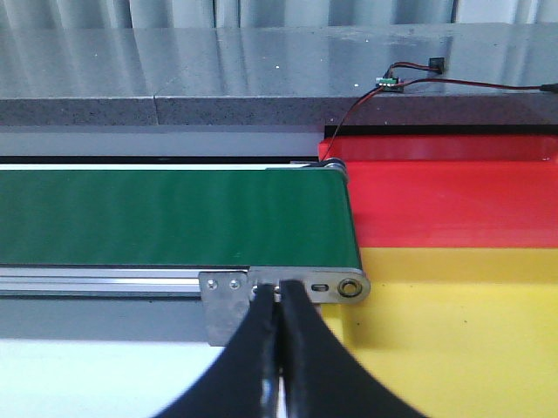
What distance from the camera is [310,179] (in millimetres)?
395

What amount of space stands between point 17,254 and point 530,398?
1.190 ft

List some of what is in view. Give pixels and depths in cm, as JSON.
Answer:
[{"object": "red tray", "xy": [452, 205], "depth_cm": 46.8}, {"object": "small wired board", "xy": [387, 84], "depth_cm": 52.3}, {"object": "yellow tray", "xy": [461, 339], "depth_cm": 30.9}, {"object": "grey counter", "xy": [218, 96], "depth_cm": 54.0}]

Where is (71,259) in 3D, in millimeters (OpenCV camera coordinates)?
(-152, 43, 309)

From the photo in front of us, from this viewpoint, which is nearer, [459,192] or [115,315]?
[115,315]

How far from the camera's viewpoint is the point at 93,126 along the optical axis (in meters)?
0.607

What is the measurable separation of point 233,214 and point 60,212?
0.149 metres

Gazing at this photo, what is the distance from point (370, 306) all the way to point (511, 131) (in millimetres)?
336

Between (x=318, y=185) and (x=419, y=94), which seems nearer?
(x=318, y=185)

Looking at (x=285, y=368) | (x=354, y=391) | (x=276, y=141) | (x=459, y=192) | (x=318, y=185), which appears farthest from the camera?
(x=276, y=141)

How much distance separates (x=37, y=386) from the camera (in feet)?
0.986

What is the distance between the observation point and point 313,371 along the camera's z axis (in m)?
0.073

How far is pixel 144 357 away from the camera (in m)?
0.320

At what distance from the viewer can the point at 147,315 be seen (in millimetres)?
359

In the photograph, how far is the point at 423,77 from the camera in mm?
550

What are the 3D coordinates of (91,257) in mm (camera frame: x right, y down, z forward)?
(-137, 41, 309)

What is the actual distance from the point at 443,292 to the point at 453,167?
0.786 ft

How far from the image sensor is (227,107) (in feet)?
1.787
